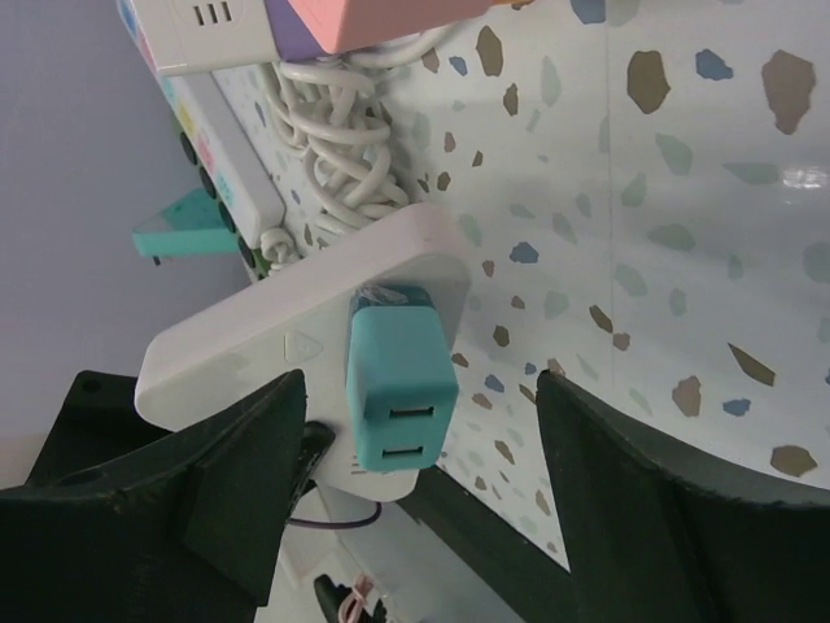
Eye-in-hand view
- Hooking the white socket block at pixel column 287, row 323 and towing it rightward across the picture would take it which way, away from the centre or toward the centre?
- toward the centre
- Which answer, right or left, is the true side of the gripper where the white socket block at pixel column 287, row 323 sits in the camera view?
- left
